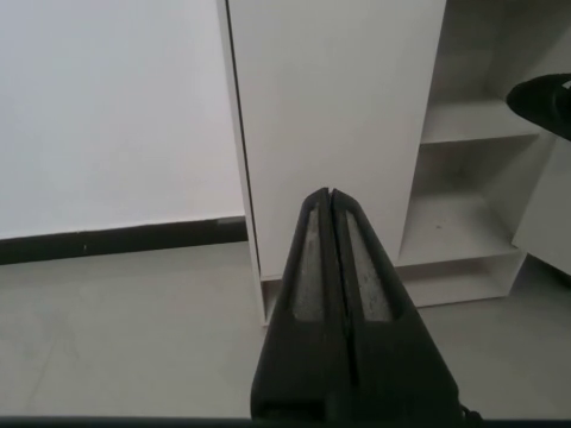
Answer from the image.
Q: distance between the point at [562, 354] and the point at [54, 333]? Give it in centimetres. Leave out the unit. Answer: 79.5
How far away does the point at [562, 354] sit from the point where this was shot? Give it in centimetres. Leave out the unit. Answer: 57.9
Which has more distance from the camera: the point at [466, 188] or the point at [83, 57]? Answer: point at [466, 188]
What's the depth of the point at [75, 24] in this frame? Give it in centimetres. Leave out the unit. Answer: 53.3
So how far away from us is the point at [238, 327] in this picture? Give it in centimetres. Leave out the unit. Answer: 61.8
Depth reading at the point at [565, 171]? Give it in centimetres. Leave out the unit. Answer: 46.8
